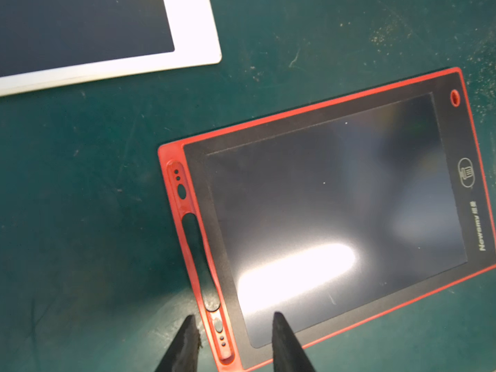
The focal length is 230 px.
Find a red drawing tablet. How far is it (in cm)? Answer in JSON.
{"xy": [336, 198], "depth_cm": 15.8}
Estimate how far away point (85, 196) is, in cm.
13.6
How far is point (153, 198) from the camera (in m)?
0.142
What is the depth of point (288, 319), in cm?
15.5
